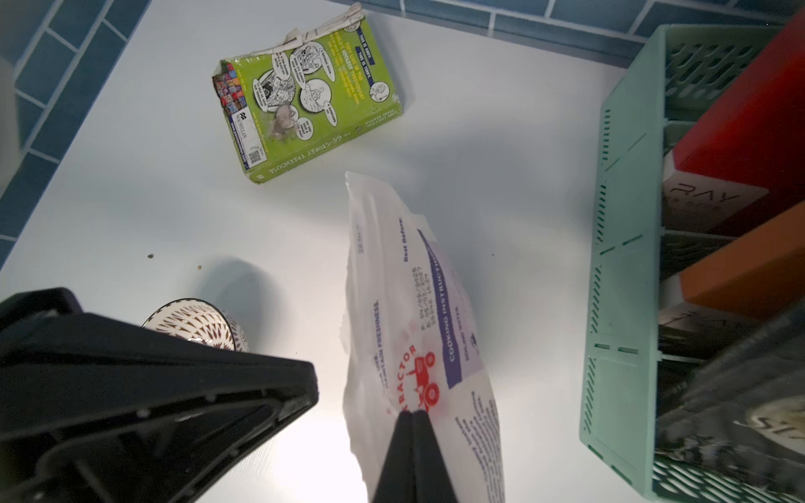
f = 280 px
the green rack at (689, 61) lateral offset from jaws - 25 centimeters to the right
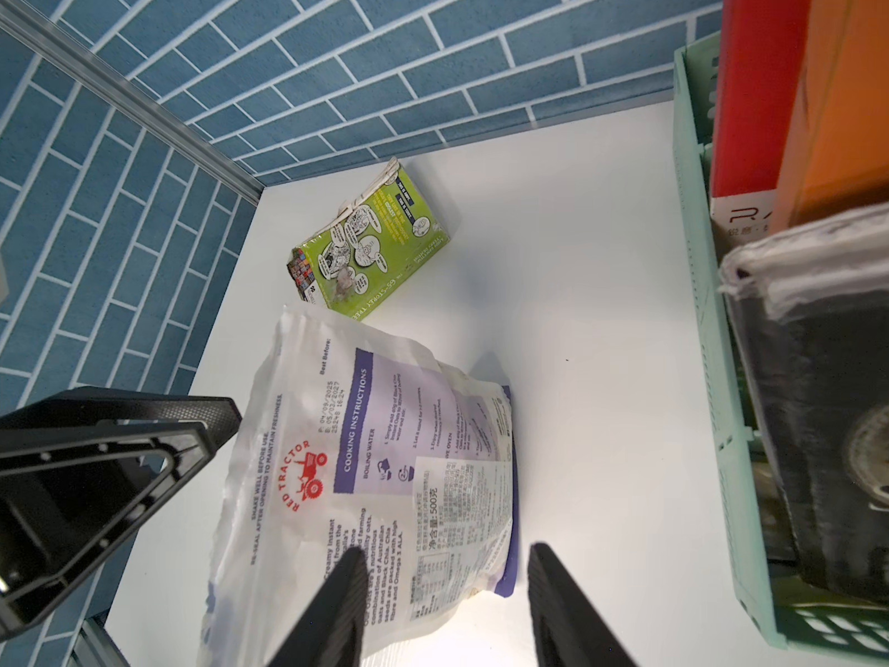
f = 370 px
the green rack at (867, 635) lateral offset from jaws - 18 centimeters to the right
